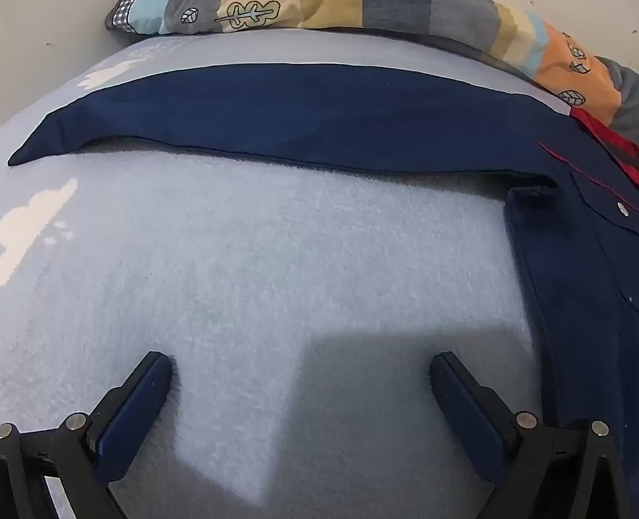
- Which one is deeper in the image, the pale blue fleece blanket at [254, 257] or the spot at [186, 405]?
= pale blue fleece blanket at [254, 257]
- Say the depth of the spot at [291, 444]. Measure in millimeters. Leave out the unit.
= 83
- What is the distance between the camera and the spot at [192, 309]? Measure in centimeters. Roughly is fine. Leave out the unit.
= 11
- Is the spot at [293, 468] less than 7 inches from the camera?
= yes
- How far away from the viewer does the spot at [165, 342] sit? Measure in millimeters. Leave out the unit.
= 102
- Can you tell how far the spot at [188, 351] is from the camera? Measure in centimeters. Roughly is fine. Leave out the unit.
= 10
